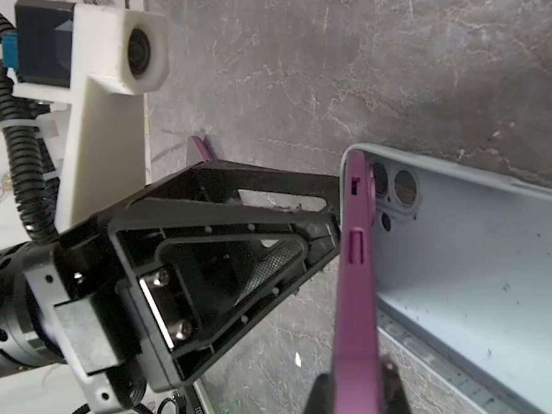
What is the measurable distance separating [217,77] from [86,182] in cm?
19.9

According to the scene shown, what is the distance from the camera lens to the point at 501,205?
0.415ft

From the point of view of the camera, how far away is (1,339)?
21.8 centimetres

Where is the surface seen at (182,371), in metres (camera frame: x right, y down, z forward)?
(-0.033, 0.058, 0.179)

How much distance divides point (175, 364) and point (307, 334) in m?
0.12

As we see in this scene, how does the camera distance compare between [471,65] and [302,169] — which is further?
[302,169]

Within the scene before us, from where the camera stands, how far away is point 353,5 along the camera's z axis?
18.5 cm

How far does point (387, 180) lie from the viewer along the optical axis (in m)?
0.17

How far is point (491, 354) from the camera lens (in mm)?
139

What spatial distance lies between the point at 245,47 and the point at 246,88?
1.06 inches

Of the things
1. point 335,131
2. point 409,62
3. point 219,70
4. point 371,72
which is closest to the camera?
point 409,62

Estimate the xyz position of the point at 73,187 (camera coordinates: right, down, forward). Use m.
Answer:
(-0.076, -0.008, 0.183)

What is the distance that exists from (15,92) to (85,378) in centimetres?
10.4

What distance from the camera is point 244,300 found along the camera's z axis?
179mm

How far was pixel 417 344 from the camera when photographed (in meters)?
0.17

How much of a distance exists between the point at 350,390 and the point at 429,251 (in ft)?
0.30

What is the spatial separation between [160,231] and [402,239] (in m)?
0.09

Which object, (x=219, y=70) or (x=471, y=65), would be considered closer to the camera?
(x=471, y=65)

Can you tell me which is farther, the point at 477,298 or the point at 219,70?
the point at 219,70

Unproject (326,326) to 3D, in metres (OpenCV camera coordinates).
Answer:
(0.032, 0.063, 0.251)

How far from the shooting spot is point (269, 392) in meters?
0.35

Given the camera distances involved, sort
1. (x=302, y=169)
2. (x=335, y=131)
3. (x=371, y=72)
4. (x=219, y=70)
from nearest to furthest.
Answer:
(x=371, y=72), (x=335, y=131), (x=302, y=169), (x=219, y=70)

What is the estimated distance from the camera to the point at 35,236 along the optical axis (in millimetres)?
184
